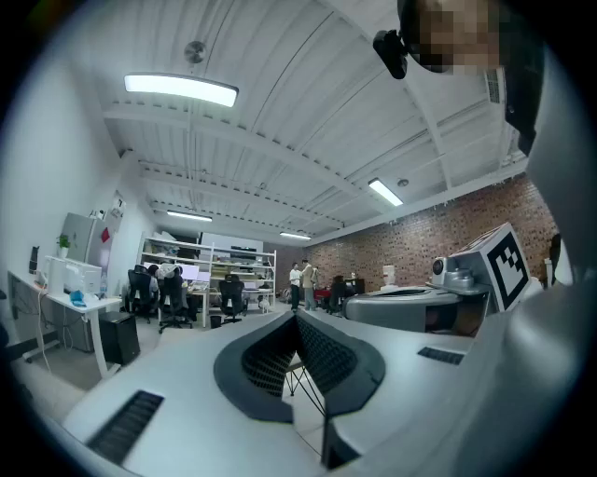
### Please tell me whether the spot at (x=228, y=176) or the spot at (x=299, y=239) is farther from the camera. Reply in plain English.
Out of the spot at (x=228, y=176) and the spot at (x=299, y=239), the one further from the camera is the spot at (x=299, y=239).

### How far does the spot at (x=400, y=206) sit from the spot at (x=299, y=239)? (Unit: metres) Reply in plain English.
The spot at (x=299, y=239) and the spot at (x=400, y=206) sit about 3.82 m from each other.

### does the spot at (x=308, y=148) exceed 2.5 m in distance from the camera
no

### Which of these two is further from the camera: the spot at (x=317, y=173), the spot at (x=281, y=194)? Reply in plain English.
For the spot at (x=317, y=173) versus the spot at (x=281, y=194), the deeper object is the spot at (x=281, y=194).

### Depth estimate for the spot at (x=400, y=206), please. (Unit: metres) Reply in plain English.
Measured from the camera, the spot at (x=400, y=206) is 3.02 m away.

### Camera distance of the spot at (x=406, y=274)? (Unit: metres) Reply in plain English.
In camera coordinates, the spot at (x=406, y=274) has a depth of 2.65 m.

